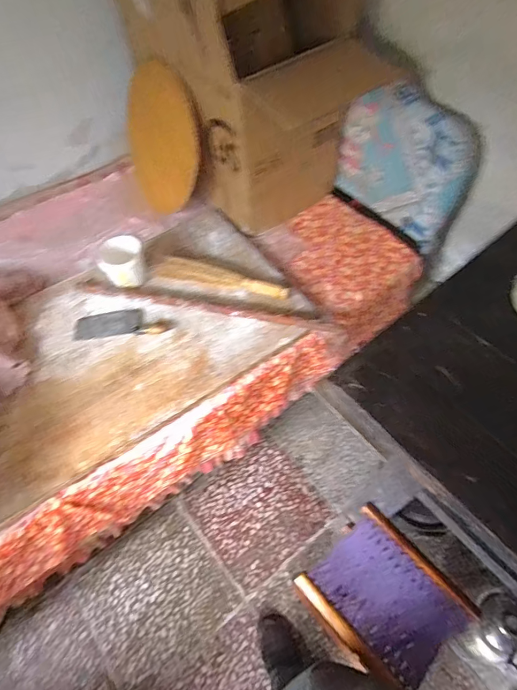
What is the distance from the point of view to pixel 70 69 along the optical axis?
1535mm

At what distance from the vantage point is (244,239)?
143.6 centimetres

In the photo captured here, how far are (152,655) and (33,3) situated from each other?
212.2 cm

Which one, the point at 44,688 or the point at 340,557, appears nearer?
the point at 340,557

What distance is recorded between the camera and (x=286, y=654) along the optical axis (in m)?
1.20

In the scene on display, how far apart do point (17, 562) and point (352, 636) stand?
84.4 cm

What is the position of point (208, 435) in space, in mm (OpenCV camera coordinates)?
(-145, 263, 1198)

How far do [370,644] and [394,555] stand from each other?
20.1 centimetres

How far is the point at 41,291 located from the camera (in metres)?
1.34

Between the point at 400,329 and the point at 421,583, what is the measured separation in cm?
65.3

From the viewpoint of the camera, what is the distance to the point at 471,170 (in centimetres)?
121.0

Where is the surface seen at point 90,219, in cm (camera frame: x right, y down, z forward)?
(-63.0, -46.9, 155.3)

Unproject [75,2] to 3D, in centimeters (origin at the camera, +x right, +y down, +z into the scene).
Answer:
(-63.1, -117.8, 142.4)

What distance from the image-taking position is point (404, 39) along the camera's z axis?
1.19 metres

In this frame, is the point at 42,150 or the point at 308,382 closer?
the point at 308,382

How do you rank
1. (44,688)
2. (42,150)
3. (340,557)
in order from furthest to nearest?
1. (42,150)
2. (44,688)
3. (340,557)

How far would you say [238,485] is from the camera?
4.864 ft

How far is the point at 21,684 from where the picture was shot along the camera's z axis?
3.797 feet

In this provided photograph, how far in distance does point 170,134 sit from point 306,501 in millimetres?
1340

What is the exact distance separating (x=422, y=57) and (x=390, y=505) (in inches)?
48.45

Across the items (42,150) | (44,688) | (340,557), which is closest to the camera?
(340,557)

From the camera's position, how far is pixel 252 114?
1.11 m
